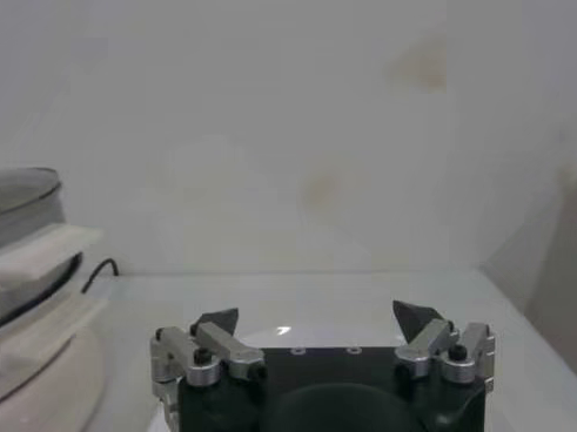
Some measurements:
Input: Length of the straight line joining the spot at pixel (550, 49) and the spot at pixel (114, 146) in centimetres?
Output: 64.6
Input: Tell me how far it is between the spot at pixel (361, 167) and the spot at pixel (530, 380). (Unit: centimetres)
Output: 34.7
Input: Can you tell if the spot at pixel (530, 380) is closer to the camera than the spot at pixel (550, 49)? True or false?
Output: True.
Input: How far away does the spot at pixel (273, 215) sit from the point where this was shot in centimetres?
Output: 62.2
